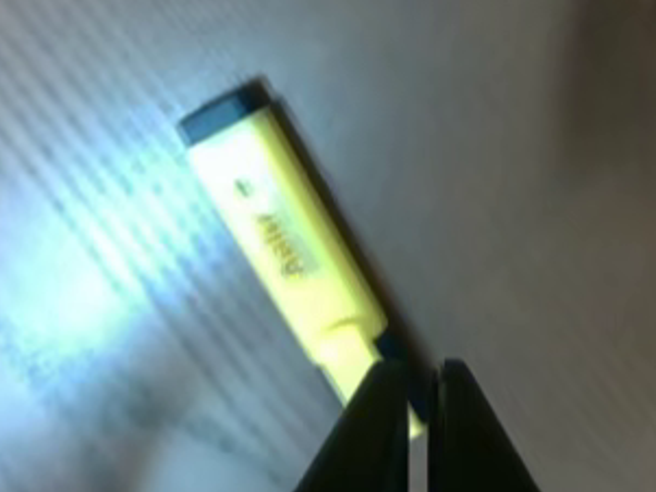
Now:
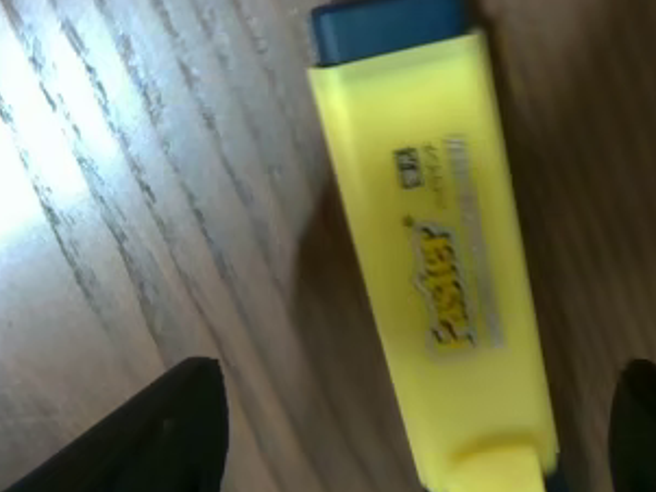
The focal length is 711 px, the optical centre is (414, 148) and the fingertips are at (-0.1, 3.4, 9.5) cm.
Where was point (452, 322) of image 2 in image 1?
[290, 263]
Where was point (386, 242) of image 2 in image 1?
[244, 228]
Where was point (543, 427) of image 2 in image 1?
[363, 312]
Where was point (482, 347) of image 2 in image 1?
[310, 272]
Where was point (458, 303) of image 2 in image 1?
[290, 251]
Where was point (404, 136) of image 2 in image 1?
[234, 172]
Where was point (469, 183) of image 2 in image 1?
[274, 187]
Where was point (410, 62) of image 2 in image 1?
[225, 135]
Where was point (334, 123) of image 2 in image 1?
[201, 174]
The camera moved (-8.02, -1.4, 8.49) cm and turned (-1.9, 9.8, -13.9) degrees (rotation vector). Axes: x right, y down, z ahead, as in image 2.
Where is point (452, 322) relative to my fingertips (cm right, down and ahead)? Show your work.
In image 1: (290, 263)
Lens distortion: small
Corrected for the turn = (290, 263) rotated by (1.9, -9.8, 13.9) degrees = (139, 194)
Disparity in x = 139 - 452 = -313 px
Pixels from centre = 139 - 414 = -275 px
Depth = (focal length · move right - pixels from centre · move ahead) / disparity = (711 · (-8.02) - (-275) · 8.49) / (-313) = (-5702.22 - (-2334.75)) / (-313) = -3367.47 / (-313) = 10.8 cm
Right of the camera = (x - centre x) · depth / focal length = (452 - 414) · 10.8 / 711 = 0.6 cm
Down from the camera = (y - centre y) · depth / focal length = (322 - 148) · 10.8 / 711 = 2.6 cm
Offset = (right, down, depth) - fingertips = (0.6, 2.6, 10.8) - (-0.1, 3.4, 9.5) = (0.7, -0.8, 1.3) cm
Between the fingers? maybe
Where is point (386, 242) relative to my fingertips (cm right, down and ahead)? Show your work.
In image 1: (244, 228)
Lens distortion: small
Corrected for the turn = (244, 228) rotated by (1.9, -9.8, 13.9) degrees = (98, 148)
Disparity in x = 98 - 386 = -288 px
Pixels from centre = 98 - 414 = -316 px
Depth = (focal length · move right - pixels from centre · move ahead) / disparity = (711 · (-8.02) - (-316) · 8.49) / (-288) = (-5702.22 - (-2682.84)) / (-288) = -3019.38 / (-288) = 10.5 cm
Right of the camera = (x - centre x) · depth / focal length = (386 - 414) · 10.5 / 711 = -0.4 cm
Down from the camera = (y - centre y) · depth / focal length = (242 - 148) · 10.5 / 711 = 1.4 cm
Offset = (right, down, depth) - fingertips = (-0.4, 1.4, 10.5) - (-0.1, 3.4, 9.5) = (-0.3, -2.0, 1.0) cm
Between the fingers? no
